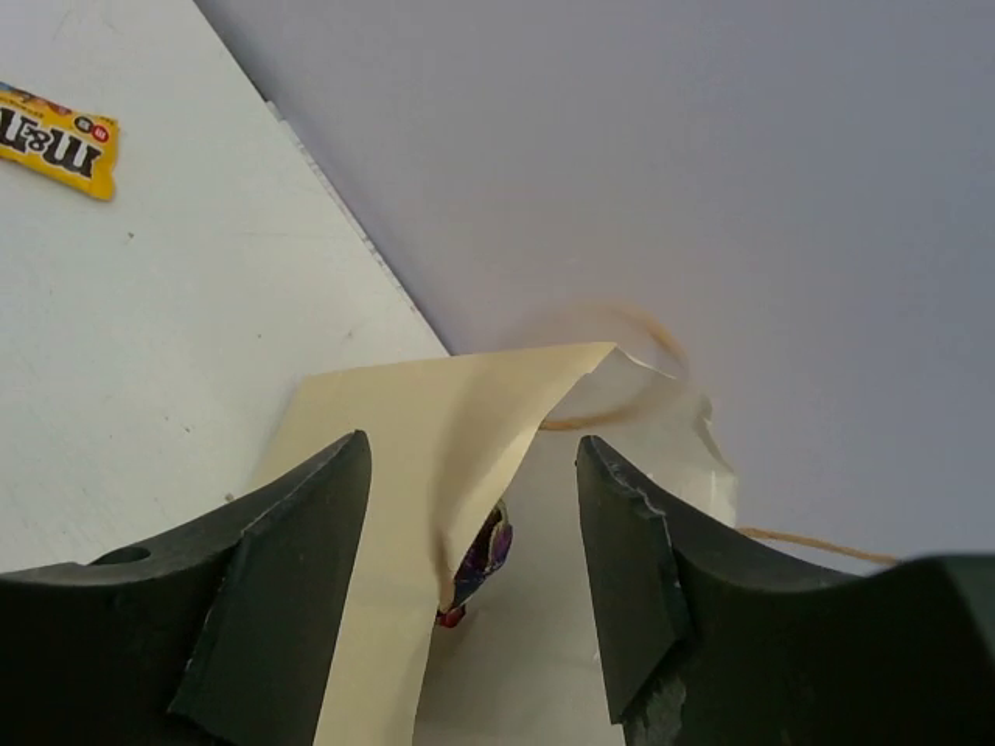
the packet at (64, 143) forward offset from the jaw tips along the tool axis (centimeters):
31.5
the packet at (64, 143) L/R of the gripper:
left
